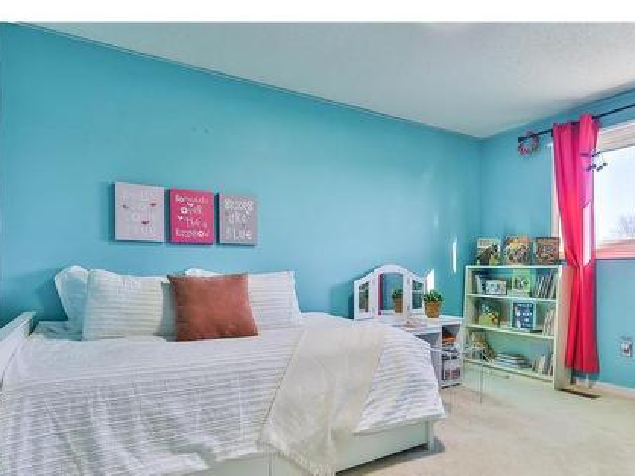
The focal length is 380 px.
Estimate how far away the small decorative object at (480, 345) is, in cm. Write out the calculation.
Edge pixels: (481, 330), (481, 361)
Real span: about 29.2 cm
Apparent span = 361 - 330 = 31 px
Distance from the camera = focal length * real span / apparent span = 380 * 29.2 / 31 = 357.9 cm
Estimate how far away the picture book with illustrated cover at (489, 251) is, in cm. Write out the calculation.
Edge pixels: (488, 237), (488, 265)
Real span: about 26.5 cm
Apparent span = 265 - 237 = 28 px
Distance from the camera = focal length * real span / apparent span = 380 * 26.5 / 28 = 359.6 cm
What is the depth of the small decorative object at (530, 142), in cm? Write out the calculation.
Edge pixels: (517, 144), (539, 144)
Real span: about 20.2 cm
Apparent span = 539 - 517 = 22 px
Distance from the camera = focal length * real span / apparent span = 380 * 20.2 / 22 = 348.9 cm
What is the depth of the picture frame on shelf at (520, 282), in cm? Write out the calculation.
Edge pixels: (522, 268), (522, 297)
Real span: about 25.1 cm
Apparent span = 297 - 268 = 29 px
Distance from the camera = focal length * real span / apparent span = 380 * 25.1 / 29 = 328.9 cm
